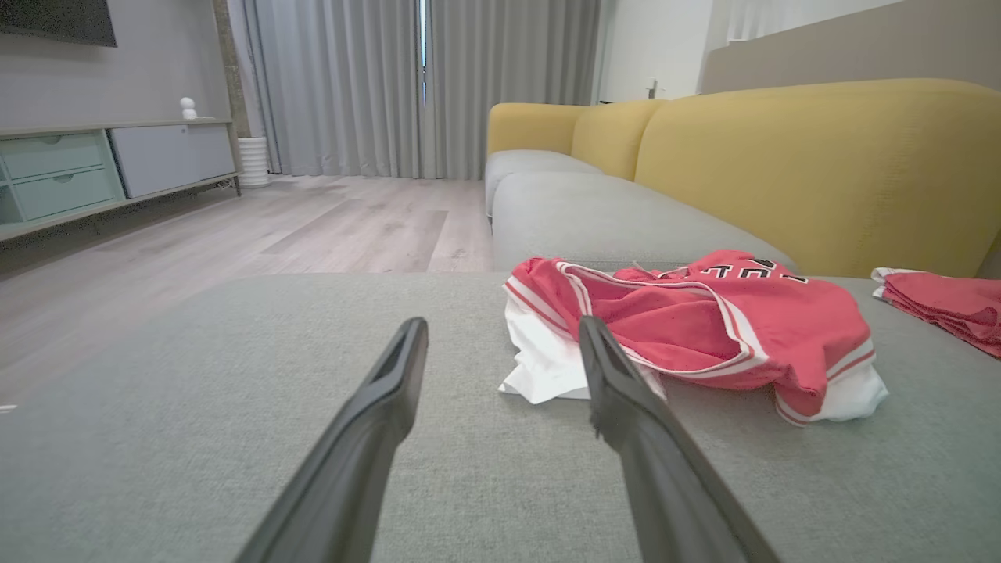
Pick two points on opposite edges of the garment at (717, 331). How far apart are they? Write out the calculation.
Physical size ≈ 26.6 cm
Edge pixels: (507, 307), (874, 350)
Apparent size = sqrt((874 - 507)^2 + (350 - 307)^2) = 370 px
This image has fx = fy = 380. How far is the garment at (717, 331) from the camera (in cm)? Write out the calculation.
Depth = focal length * physical size / apparent size = 380 * 26.6 / 370 = 27.3 cm
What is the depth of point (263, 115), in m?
3.37
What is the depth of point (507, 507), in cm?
19.6
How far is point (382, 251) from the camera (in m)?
1.69
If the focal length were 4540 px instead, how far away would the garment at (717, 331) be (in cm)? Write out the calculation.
Depth = focal length * physical size / apparent size = 4540 * 26.6 / 370 = 326.4 cm
